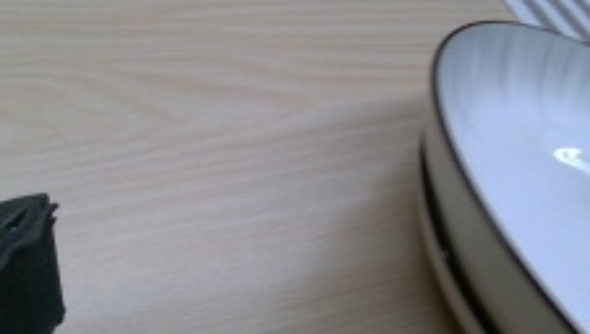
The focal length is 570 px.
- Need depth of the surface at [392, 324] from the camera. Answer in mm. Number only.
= 178
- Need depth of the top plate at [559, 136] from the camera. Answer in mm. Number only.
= 235
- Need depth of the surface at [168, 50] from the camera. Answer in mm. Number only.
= 227
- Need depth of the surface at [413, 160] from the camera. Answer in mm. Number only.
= 228
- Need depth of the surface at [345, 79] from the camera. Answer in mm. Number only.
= 247
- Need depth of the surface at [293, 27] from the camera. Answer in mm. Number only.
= 261
